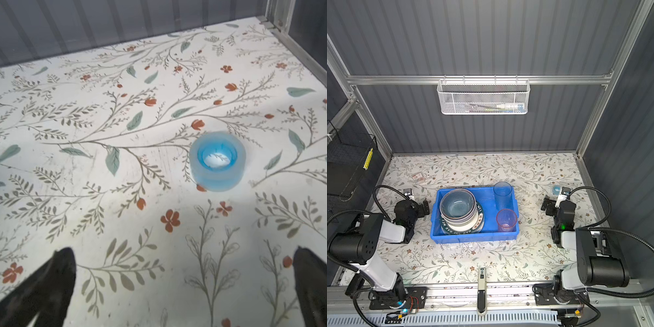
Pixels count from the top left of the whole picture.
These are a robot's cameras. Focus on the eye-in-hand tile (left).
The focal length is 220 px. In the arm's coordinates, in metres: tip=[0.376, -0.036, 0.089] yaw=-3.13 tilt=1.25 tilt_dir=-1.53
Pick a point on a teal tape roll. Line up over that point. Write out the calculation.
Teal tape roll: at (218, 160)
Going straight down, the gripper lands at: (193, 299)
Offset right in the picture ≈ 0.027 m
Offset up in the picture ≈ 0.101 m
Picture right, in the arm's axes = (cos(yaw), sin(yaw)) = (cos(-3.13), sin(-3.13)) = (-1.000, -0.012)
Picture up, in the arm's axes = (-sin(yaw), cos(yaw)) = (0.012, -1.000)
Move = offset right × picture right + offset up × picture up = 0.027 × (-1.000, -0.012) + 0.101 × (0.012, -1.000) = (-0.026, -0.101) m
New position = tip + move = (0.376, -0.036) + (-0.026, -0.101) = (0.350, -0.137) m
Distance to move = √((-0.026)² + (-0.101)²) = 0.104 m
Lined up to begin with (within 0.02 m)? 0.104 ≥ 0.02, so no
